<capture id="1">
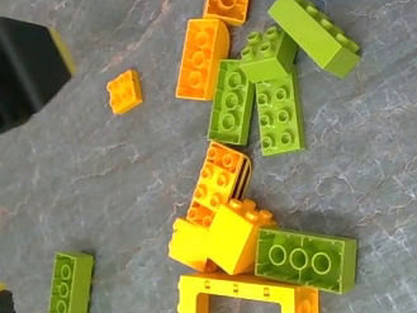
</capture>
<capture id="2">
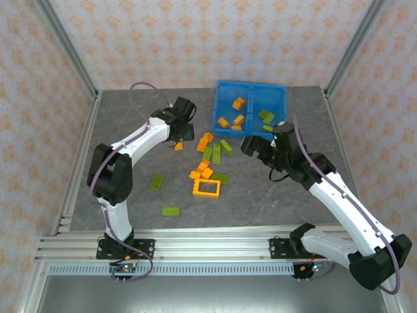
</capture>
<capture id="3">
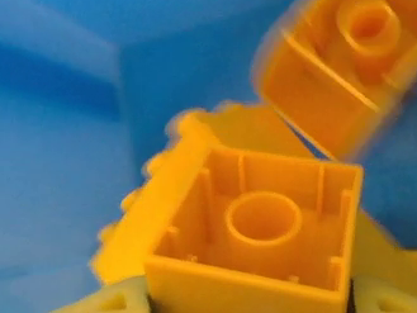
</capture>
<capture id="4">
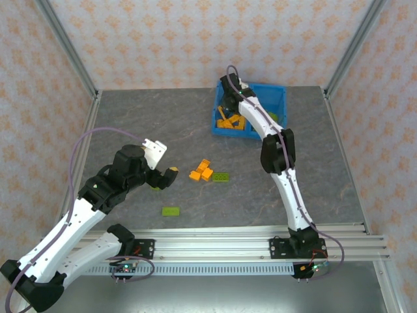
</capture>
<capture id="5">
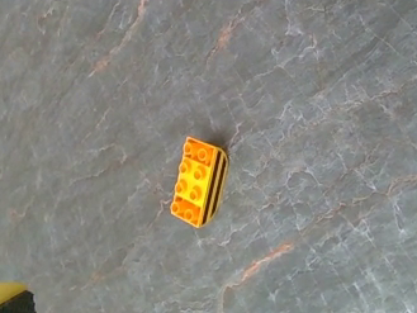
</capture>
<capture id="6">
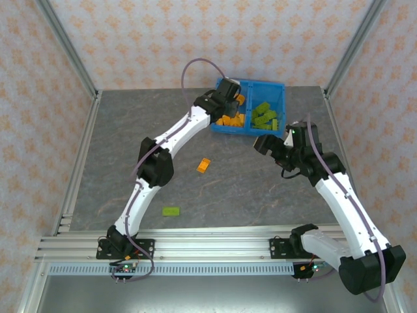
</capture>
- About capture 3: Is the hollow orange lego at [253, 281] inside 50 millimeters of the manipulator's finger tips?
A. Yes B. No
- A.
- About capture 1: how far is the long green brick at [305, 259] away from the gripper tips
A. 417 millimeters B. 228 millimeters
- B.
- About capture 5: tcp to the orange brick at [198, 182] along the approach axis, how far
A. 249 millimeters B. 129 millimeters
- A.
